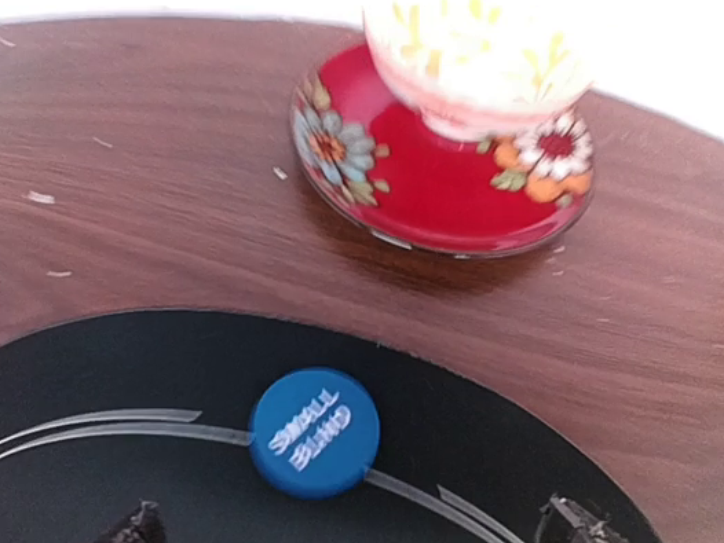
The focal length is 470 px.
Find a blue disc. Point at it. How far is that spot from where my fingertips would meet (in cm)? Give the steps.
Where the fingertips would meet: pixel (357, 537), depth ≈ 9.2 cm
Blue disc: pixel (313, 421), depth ≈ 17.6 cm
Forward = object depth - fingertip depth = 17.6 - 9.2 = 8.4 cm
Right of the fingertips ≈ -1.6 cm
Down from the fingertips ≈ -0.3 cm
Total distance = √(forward² + right² + down²) = √(8.4² + (-1.6)² + (-0.3)²) = 8.6 cm
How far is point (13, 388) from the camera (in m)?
0.177
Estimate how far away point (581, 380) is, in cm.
19.0
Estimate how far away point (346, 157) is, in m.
0.224
